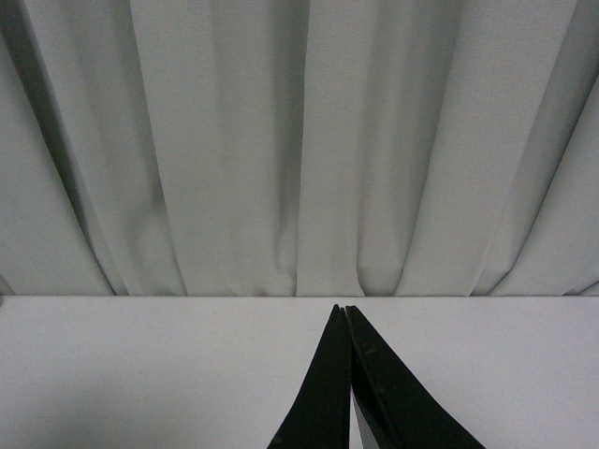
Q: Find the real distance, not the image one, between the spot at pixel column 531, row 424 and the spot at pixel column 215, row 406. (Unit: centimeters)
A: 29.8
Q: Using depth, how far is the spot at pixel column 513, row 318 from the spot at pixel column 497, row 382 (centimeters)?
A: 10.6
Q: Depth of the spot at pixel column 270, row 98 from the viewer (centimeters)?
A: 32.4
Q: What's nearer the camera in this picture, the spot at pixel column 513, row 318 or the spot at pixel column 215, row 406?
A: spot at pixel column 215, row 406
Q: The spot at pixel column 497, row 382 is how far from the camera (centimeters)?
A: 38.2
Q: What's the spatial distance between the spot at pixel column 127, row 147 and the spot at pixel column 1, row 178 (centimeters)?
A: 13.8
